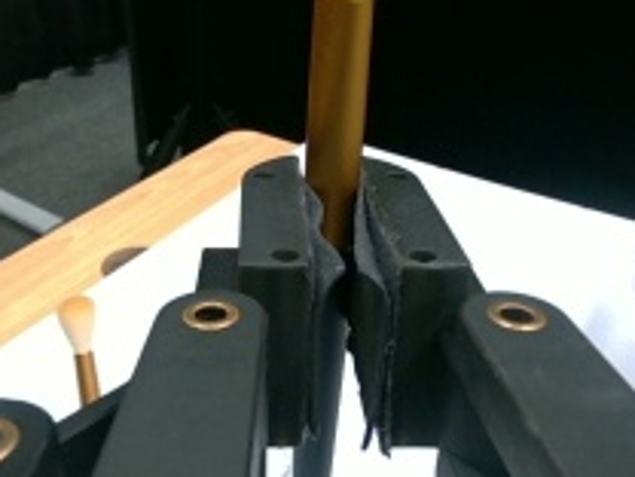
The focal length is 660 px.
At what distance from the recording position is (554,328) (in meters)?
0.08

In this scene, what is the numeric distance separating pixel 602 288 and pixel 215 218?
0.29m

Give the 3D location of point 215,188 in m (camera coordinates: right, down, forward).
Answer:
(-0.093, -0.045, 0.591)

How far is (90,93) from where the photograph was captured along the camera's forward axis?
7.987 ft

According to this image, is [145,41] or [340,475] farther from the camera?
[145,41]

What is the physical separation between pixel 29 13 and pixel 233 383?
2507mm

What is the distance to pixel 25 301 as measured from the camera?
1.445ft

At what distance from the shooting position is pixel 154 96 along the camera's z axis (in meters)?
1.52

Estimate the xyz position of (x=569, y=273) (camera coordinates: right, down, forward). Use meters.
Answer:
(0.178, 0.025, 0.482)

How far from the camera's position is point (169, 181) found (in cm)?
59.7

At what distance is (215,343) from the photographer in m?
0.07

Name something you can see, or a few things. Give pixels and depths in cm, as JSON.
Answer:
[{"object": "held brush", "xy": [340, 59], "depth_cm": 10.1}]

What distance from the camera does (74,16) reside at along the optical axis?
94.14 inches

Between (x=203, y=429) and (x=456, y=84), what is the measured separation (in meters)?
1.05

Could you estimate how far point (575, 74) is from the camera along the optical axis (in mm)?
936

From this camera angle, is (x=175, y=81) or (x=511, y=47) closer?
(x=511, y=47)

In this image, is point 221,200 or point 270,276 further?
point 221,200

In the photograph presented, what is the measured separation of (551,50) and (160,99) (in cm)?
91.5
